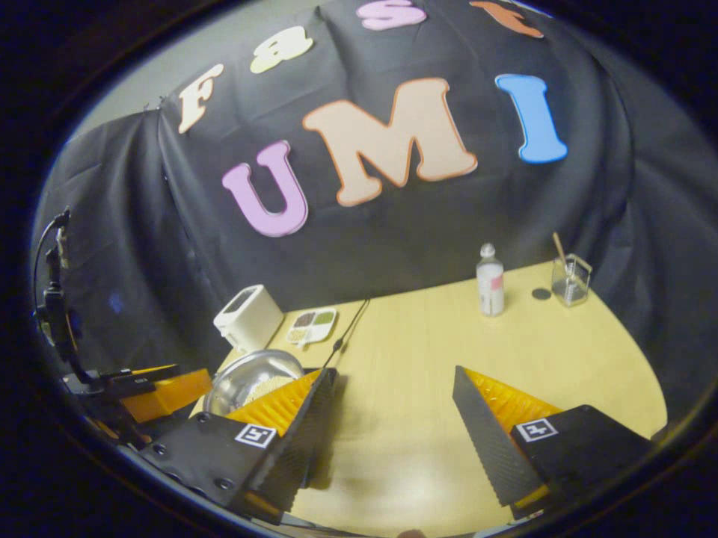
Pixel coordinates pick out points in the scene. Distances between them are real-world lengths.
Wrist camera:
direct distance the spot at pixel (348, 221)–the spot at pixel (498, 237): 0.421 m
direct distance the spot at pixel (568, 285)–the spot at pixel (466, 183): 0.380 m
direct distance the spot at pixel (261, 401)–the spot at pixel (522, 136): 0.718 m
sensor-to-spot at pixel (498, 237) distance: 0.583 m
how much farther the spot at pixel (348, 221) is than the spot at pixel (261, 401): 0.547 m
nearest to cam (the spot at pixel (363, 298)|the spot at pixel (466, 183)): the spot at pixel (466, 183)
